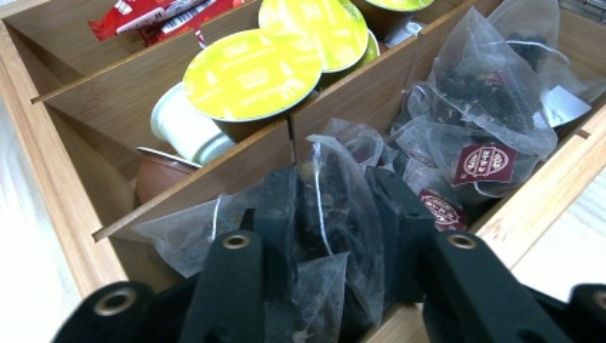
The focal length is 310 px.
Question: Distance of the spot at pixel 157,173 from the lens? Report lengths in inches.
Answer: The spot at pixel 157,173 sits 4.9 inches from the camera.

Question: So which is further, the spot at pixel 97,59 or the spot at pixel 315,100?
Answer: Depth comparison of the spot at pixel 97,59 and the spot at pixel 315,100: the farther is the spot at pixel 97,59.

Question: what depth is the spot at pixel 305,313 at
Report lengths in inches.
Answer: In this image, the depth of the spot at pixel 305,313 is roughly 2.7 inches.

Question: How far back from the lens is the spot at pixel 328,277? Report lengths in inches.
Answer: From the viewpoint of this photo, the spot at pixel 328,277 is 2.8 inches away.

